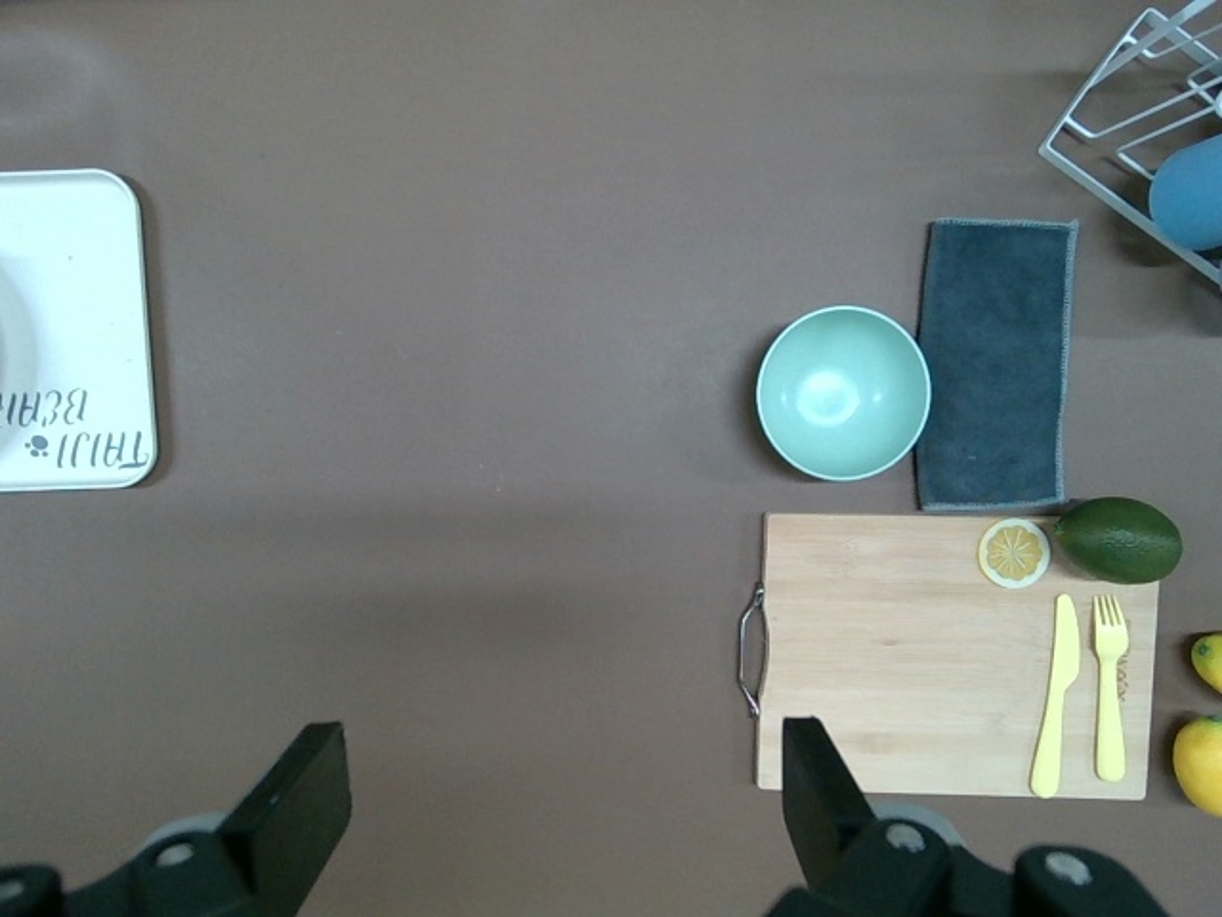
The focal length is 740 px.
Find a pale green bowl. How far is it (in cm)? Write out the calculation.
Pixel: (846, 390)
Edge pixels: (755, 393), (930, 393)
Size in the image = 930 - 755 = 175 px
True size ≈ 13.4 cm
Depth = focal length · true size / size in the image = 740 · 13.4 / 175 = 56.7 cm
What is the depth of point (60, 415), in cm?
62.2
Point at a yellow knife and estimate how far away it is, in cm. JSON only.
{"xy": [1053, 690], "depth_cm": 61.2}
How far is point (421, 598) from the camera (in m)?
0.63
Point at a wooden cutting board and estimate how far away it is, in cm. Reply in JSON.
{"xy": [917, 650], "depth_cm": 61.4}
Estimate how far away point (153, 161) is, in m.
0.61
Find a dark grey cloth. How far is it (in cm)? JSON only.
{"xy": [993, 363], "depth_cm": 60.4}
